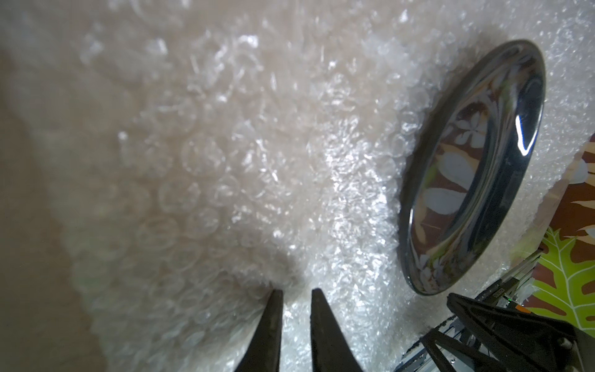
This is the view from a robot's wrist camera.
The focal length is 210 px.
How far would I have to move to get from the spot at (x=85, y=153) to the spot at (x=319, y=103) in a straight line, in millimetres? 68 millimeters
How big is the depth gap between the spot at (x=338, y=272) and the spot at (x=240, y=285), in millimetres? 28 millimeters
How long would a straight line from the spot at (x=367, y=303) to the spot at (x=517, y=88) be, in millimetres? 166 millimeters
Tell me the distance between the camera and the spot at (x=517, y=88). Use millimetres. 138 millimeters
